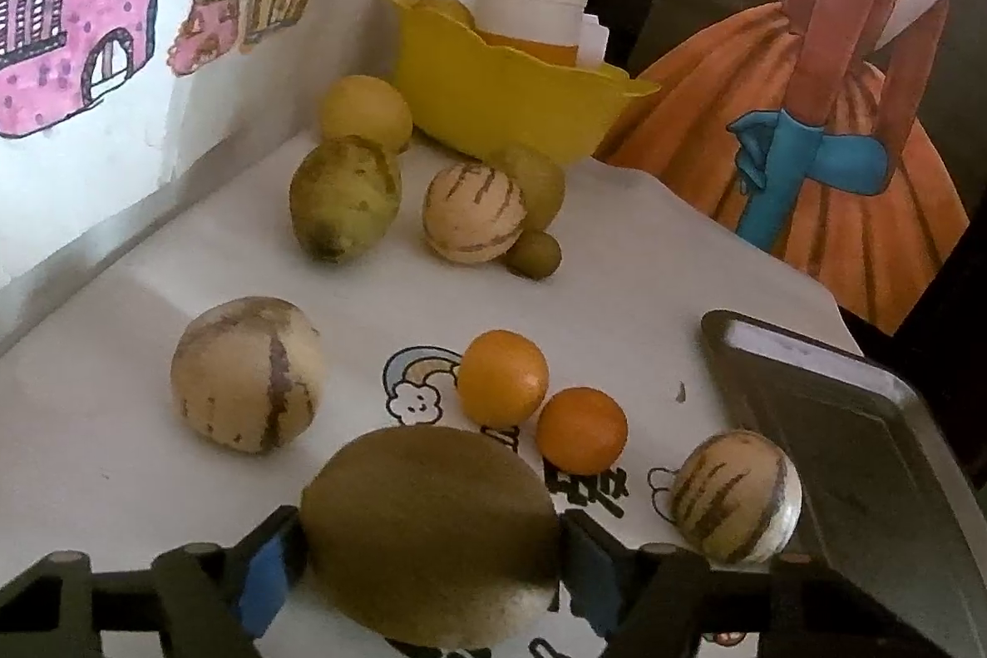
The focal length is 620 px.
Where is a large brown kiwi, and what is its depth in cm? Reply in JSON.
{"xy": [431, 531], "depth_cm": 12.8}
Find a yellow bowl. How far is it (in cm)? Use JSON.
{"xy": [477, 96], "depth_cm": 38.2}
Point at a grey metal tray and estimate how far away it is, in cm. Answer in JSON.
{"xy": [893, 517], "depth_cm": 26.2}
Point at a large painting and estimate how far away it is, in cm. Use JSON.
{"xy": [851, 25], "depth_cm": 56.3}
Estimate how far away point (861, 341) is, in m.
0.82
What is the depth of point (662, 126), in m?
0.72
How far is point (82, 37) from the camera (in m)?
0.14
